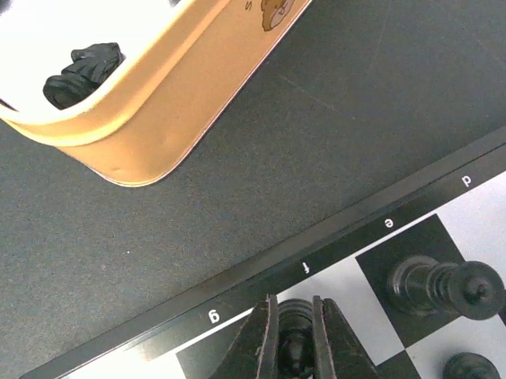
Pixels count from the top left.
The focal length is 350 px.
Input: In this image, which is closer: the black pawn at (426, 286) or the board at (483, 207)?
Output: black pawn
